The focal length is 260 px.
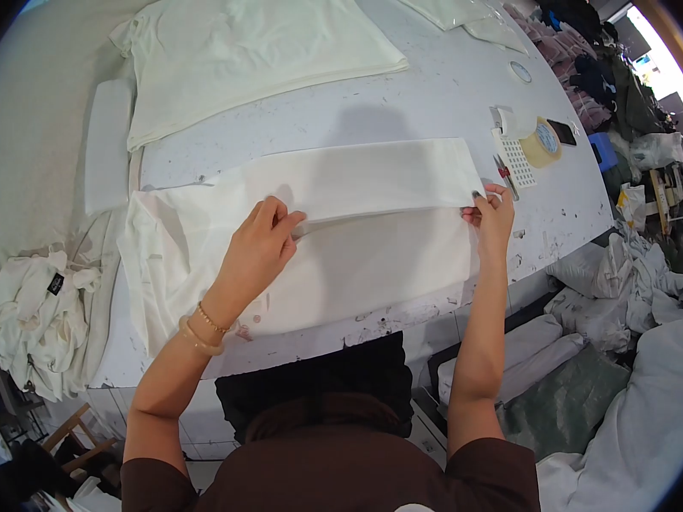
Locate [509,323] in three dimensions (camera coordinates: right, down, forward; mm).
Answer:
(930, 376, 1196)

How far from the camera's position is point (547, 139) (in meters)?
0.436

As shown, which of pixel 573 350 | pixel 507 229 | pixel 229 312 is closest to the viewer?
pixel 229 312

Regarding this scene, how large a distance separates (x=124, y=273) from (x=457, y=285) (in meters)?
0.578

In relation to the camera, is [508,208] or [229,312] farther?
[508,208]

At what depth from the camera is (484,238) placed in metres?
0.357

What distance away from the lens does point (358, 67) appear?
418 mm

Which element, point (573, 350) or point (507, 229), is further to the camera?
point (573, 350)

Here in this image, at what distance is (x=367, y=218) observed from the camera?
0.387 metres

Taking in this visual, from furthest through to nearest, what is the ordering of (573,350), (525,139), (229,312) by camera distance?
(573,350), (525,139), (229,312)

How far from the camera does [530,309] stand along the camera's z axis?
1.223 meters

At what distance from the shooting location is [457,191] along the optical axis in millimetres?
407

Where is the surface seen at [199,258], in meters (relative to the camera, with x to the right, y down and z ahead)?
(-0.214, 0.004, 0.355)

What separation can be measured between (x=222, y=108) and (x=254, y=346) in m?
0.411

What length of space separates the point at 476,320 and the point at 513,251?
0.200m

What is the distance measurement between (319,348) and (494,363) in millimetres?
269

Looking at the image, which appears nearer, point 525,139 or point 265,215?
point 265,215

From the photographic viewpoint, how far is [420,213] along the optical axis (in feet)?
1.319

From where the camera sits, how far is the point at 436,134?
43.2 cm

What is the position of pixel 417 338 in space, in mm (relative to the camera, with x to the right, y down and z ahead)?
(370, 402, 1203)

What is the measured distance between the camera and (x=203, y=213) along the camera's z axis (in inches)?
13.88

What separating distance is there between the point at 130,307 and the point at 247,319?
23.0 centimetres

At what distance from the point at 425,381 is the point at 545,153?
44.68 inches
